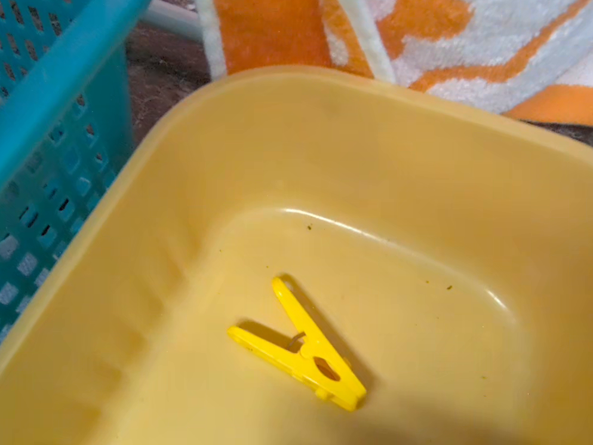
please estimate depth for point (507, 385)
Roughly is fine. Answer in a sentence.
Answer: The camera is separated from point (507, 385) by 16 centimetres.
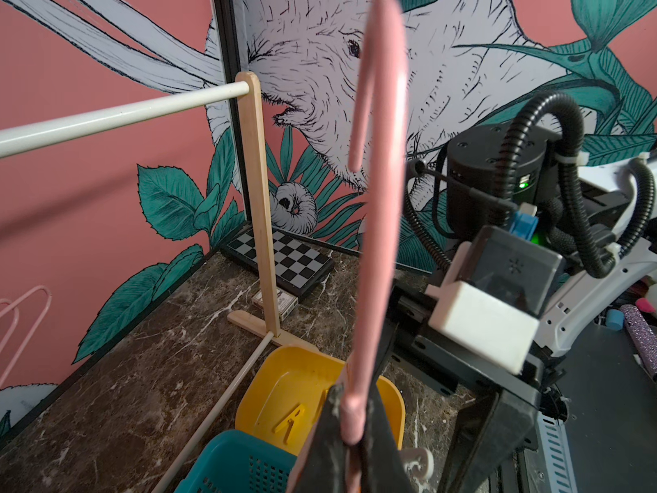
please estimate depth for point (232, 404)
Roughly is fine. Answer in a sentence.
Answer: The camera is separated from point (232, 404) by 49 centimetres.
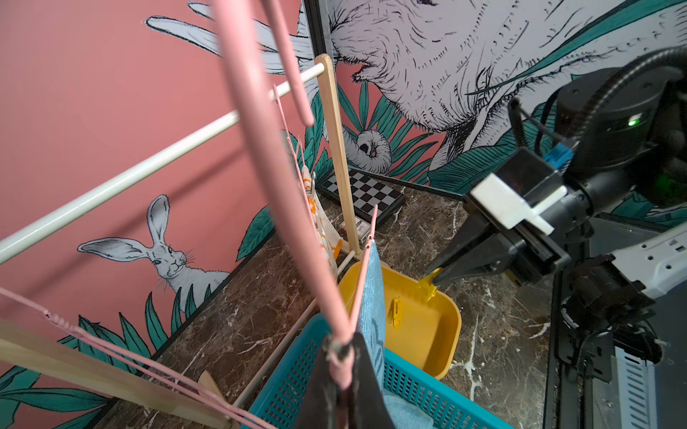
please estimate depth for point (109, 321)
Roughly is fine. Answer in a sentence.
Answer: The camera is separated from point (109, 321) by 50 centimetres.
